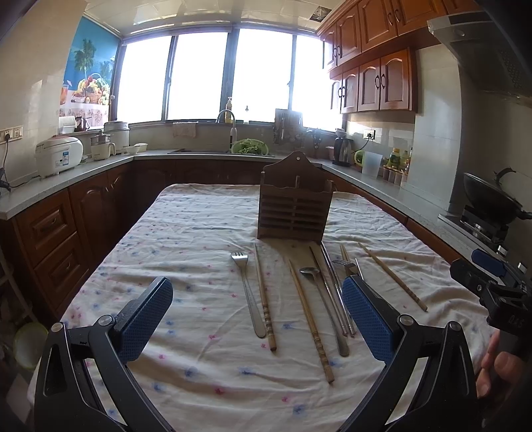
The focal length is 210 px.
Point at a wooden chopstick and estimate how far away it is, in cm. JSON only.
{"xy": [386, 269], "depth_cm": 34.0}
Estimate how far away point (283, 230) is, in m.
0.427
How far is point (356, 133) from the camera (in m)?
1.825
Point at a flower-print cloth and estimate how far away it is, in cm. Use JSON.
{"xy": [203, 368], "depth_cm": 16.4}
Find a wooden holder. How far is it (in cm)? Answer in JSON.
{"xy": [296, 192], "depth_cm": 39.3}
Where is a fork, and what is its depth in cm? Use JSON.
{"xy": [241, 258], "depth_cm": 34.1}
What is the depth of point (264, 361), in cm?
18.0
